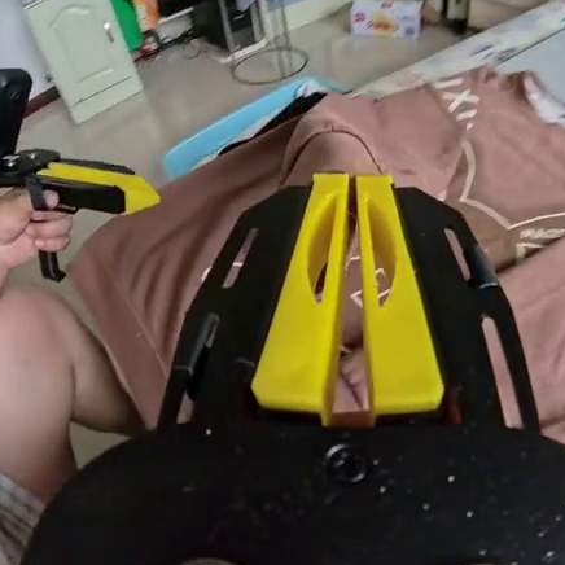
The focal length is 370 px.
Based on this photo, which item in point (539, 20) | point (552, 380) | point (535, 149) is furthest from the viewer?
point (539, 20)

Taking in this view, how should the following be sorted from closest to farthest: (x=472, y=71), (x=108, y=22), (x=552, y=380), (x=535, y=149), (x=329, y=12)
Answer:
(x=552, y=380), (x=535, y=149), (x=472, y=71), (x=108, y=22), (x=329, y=12)

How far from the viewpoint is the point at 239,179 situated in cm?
55.2

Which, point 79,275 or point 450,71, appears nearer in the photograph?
point 79,275

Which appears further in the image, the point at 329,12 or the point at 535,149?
the point at 329,12

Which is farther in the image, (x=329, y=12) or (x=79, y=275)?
(x=329, y=12)

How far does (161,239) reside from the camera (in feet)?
1.685

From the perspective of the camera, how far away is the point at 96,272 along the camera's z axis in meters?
0.508

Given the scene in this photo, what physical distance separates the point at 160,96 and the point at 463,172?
2083 millimetres

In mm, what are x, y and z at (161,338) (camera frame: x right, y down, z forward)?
(-143, 70, 435)

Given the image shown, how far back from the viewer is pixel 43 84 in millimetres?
2266

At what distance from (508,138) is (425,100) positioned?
0.177 meters

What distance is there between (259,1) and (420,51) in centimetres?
107.1

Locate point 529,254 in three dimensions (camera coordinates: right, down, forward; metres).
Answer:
(0.303, -0.021, 0.391)

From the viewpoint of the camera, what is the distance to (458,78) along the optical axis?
1.987 ft

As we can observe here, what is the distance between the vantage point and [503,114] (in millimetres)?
527

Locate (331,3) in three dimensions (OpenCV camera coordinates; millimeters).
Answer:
(296, -2021, 2157)

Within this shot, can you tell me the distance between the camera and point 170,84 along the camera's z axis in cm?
207.4

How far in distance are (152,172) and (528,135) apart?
1.543 m

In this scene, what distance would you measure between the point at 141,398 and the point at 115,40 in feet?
7.087

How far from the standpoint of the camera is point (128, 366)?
43.9 centimetres

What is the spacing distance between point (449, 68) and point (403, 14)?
154.0cm

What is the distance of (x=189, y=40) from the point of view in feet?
7.741
